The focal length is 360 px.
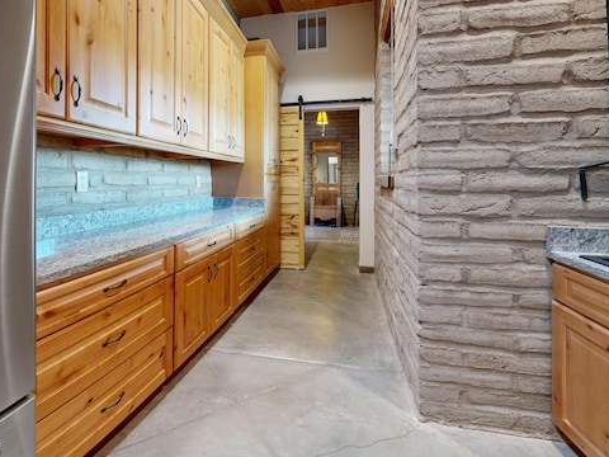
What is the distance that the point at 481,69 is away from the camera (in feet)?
5.23

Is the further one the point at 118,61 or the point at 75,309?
the point at 118,61

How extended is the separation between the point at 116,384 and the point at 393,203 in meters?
1.98

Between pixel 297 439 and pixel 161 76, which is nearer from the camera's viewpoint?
pixel 297 439

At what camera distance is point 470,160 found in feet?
5.31

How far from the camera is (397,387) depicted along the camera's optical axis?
2.00 m

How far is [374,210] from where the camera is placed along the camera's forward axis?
4476 mm

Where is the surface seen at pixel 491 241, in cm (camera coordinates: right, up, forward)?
(82, -6, 162)

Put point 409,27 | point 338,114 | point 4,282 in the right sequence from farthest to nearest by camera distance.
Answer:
point 338,114
point 409,27
point 4,282

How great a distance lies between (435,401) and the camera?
5.60 ft

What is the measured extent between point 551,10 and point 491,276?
113 cm

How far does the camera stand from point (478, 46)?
1.59 meters

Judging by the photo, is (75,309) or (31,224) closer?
(31,224)

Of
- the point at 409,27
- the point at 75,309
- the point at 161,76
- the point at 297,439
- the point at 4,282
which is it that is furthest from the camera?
the point at 161,76

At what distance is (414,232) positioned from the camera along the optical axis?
5.79 feet

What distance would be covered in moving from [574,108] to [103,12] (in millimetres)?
2172

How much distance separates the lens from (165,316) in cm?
185

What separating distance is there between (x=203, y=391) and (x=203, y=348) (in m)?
0.54

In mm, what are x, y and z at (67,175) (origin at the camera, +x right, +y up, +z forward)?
(-1277, 283, 1881)

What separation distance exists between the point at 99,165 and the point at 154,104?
19.6 inches

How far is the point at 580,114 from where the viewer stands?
1545mm

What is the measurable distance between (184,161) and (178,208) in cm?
48

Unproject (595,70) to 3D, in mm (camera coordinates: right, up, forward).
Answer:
(1182, 643, 1527)
